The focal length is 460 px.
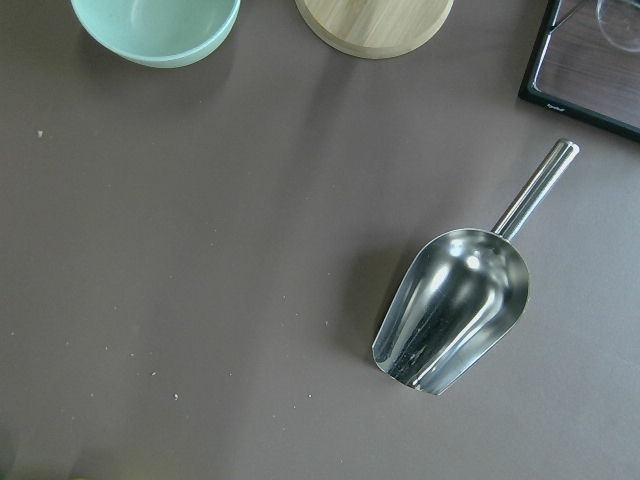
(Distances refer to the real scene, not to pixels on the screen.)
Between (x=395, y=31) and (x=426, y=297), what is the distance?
9.28 inches

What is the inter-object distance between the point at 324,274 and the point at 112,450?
0.230 metres

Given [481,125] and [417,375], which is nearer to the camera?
[417,375]

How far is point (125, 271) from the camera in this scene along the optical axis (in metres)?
0.396

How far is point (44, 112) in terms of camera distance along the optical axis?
1.317 ft

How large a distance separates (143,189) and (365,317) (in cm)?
22.2

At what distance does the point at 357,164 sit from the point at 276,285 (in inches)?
5.06

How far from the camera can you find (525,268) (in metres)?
0.365

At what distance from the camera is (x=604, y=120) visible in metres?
0.413

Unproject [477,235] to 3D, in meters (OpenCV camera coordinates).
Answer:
(0.126, -0.002, 0.372)

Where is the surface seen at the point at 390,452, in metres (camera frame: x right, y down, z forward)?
(0.059, 0.183, 0.396)

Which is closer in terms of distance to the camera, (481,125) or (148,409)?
(148,409)

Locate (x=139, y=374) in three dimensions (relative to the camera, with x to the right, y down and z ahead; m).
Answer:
(-0.153, 0.115, 0.390)

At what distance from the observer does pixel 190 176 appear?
404 mm

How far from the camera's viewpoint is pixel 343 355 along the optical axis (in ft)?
1.311

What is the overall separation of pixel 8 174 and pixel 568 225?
0.494 m

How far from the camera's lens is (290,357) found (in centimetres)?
39.7

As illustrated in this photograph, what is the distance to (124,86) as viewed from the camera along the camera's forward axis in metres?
0.407

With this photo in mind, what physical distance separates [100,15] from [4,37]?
0.346ft

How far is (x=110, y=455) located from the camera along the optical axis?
385mm
